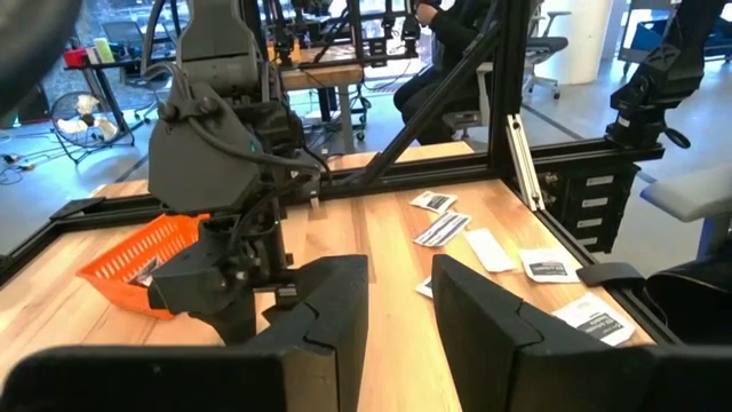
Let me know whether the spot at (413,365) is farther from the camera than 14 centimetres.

yes

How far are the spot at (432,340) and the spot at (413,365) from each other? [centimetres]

It's about 3.4 centimetres.

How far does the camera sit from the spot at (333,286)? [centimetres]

The spot at (333,286) sits about 8.3 centimetres away.

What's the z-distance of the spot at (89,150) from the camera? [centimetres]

It's 361.9 centimetres away.

